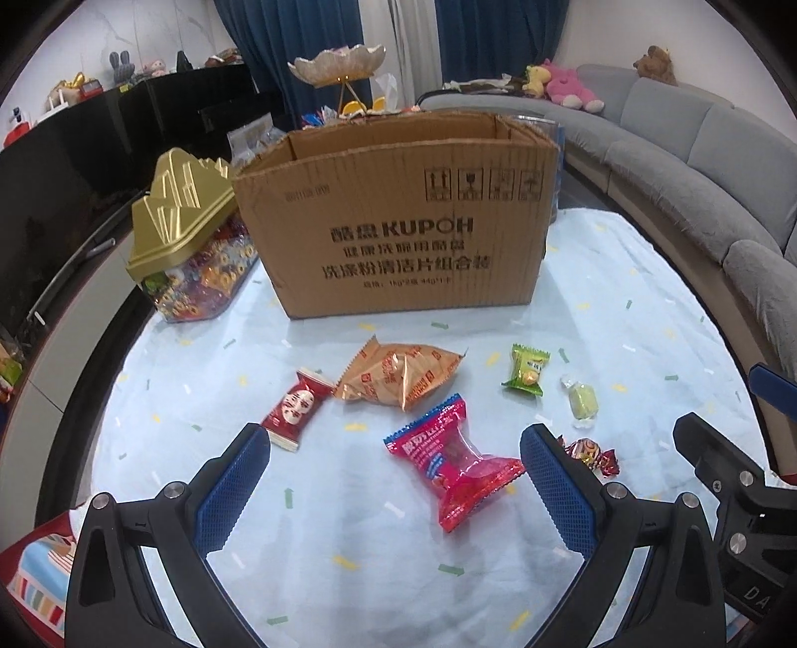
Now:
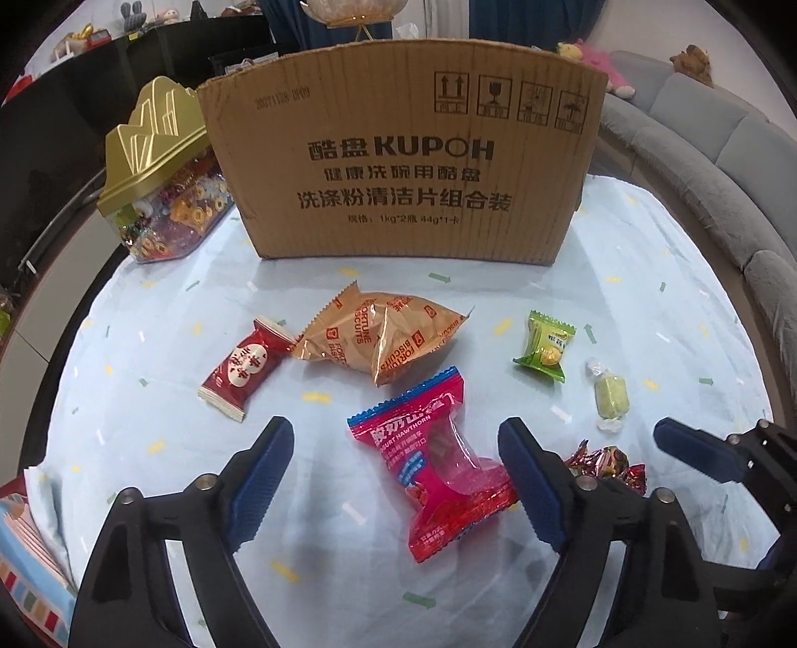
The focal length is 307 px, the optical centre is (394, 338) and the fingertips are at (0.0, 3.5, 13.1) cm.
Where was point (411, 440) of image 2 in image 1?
[432, 446]
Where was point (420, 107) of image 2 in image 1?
[415, 198]
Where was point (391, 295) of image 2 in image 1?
[406, 345]
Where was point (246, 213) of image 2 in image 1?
[278, 282]
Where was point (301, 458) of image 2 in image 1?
[347, 474]
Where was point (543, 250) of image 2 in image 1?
[520, 294]
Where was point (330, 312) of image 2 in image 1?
[359, 362]
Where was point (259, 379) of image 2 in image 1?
[307, 417]
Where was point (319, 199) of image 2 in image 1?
[340, 271]
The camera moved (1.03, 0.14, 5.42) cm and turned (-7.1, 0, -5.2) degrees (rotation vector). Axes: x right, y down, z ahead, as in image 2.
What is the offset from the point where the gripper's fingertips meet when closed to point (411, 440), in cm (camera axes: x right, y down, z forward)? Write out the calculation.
Match in image 1: (432, 446)
Lens distortion: too large to triangulate
Depth ≈ 11.7 cm
Right of the camera = (x − centre x) × depth ÷ focal length = (411 − 394) × 11.7 ÷ 307 = 0.6 cm
Down from the camera = (y − centre y) × depth ÷ focal length = (440 − 338) × 11.7 ÷ 307 = 3.9 cm
From the fingertips = (right, down, depth) − fingertips = (0.6, 3.9, 11.7) − (0.0, 3.5, 13.1) = (0.6, 0.4, -1.4) cm
Would closing now pinch that exact spot? yes
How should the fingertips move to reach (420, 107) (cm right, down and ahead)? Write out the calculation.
Match in image 1: (415, 198)
Lens distortion: too large to triangulate
Depth ≈ 12.1 cm
Right of the camera ≈ 1.3 cm
Down from the camera ≈ -11.5 cm
From the fingertips = (right, down, depth) − fingertips = (1.3, -11.5, 12.1) − (0.0, 3.5, 13.1) = (1.3, -15.0, -1.0) cm
Would closing now pinch that exact spot? no
